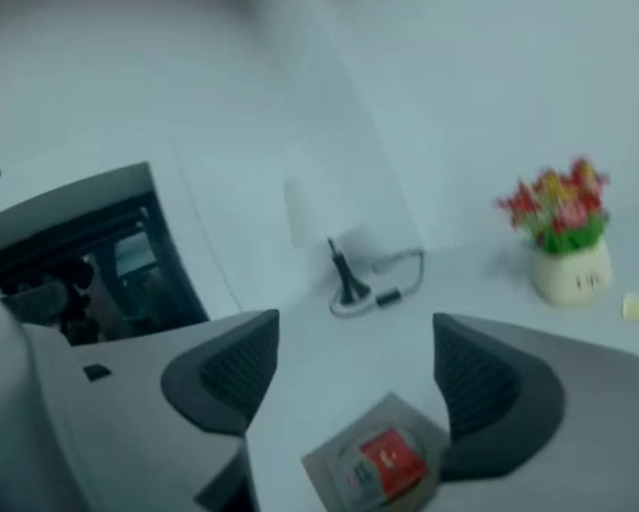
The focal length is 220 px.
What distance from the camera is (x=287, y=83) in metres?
0.75

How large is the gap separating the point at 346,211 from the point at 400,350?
12.64 inches

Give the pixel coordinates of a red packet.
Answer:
[387, 459]

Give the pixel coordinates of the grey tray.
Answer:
[381,416]

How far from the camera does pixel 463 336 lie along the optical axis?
0.213 ft

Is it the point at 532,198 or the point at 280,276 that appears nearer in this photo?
the point at 532,198

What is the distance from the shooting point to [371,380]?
0.33 m

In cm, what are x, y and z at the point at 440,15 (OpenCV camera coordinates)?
(37.1, -77.3, 35.9)

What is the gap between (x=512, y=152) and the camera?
45.6cm

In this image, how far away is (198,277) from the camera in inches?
24.61

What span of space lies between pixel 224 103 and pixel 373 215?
0.71m

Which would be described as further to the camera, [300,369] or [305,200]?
[305,200]

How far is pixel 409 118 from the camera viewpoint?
640 mm

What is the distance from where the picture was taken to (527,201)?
0.23 m

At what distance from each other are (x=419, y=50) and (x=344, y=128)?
0.40 m

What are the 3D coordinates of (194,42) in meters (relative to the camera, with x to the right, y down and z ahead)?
(-0.574, -0.833, 0.582)

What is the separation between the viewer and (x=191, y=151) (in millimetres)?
623

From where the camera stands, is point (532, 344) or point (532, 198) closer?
point (532, 344)

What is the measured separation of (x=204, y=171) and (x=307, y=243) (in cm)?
44.2
